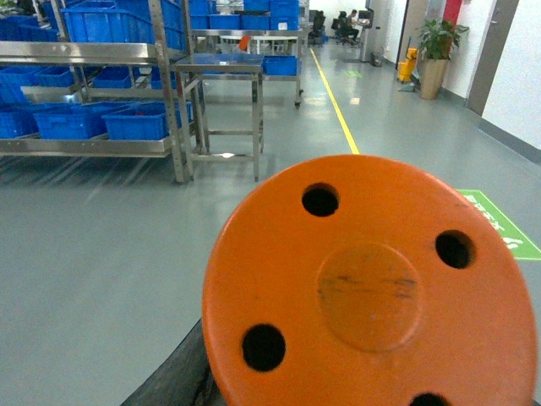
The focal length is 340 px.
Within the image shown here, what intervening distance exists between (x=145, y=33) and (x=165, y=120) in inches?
20.08

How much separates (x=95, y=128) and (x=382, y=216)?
2512mm

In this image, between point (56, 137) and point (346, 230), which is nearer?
point (346, 230)

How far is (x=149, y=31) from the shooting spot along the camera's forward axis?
6.716ft

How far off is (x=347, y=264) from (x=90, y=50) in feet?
7.22

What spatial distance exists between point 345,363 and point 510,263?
0.04 metres

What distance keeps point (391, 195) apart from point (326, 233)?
0.02m

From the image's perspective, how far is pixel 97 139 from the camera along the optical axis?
214.5 centimetres

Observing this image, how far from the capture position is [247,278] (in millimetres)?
77

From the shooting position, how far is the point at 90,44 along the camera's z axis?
180.3cm

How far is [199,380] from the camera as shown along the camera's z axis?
0.08 meters

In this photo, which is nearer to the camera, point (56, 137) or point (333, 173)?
point (333, 173)

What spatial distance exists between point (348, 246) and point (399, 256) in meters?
0.01

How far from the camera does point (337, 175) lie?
0.09 m

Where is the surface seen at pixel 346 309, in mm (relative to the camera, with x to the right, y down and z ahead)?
(15, 22, 74)

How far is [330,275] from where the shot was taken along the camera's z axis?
78 millimetres

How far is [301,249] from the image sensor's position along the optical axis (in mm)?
81

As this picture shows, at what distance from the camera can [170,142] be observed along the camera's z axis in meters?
2.22

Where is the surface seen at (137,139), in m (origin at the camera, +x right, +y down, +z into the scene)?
(-0.876, -0.443, 2.121)

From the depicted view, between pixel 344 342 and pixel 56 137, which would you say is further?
pixel 56 137

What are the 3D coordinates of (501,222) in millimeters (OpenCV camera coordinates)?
(1349, 68, 2038)
